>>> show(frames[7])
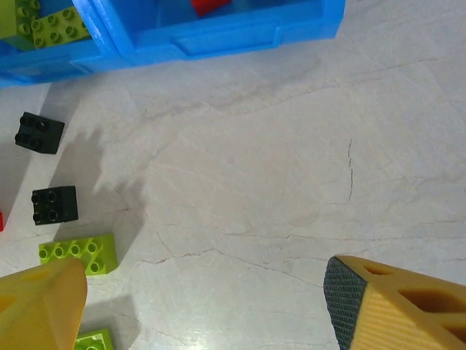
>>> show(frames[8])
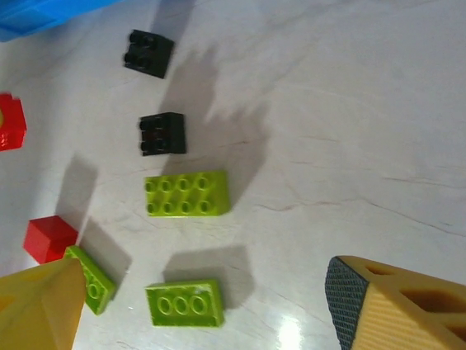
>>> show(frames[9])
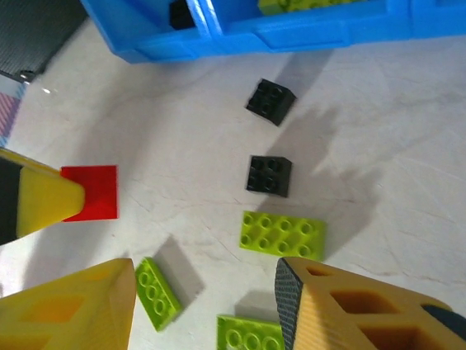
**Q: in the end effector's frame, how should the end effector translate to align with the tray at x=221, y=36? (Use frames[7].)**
right by 0.5 inches, up by 1.8 inches

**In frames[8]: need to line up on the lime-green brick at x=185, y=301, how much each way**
left by 0.5 inches, down by 5.4 inches

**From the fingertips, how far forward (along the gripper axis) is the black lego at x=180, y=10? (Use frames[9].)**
approx. 13.4 inches

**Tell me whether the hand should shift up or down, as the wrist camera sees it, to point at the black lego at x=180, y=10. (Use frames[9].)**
up

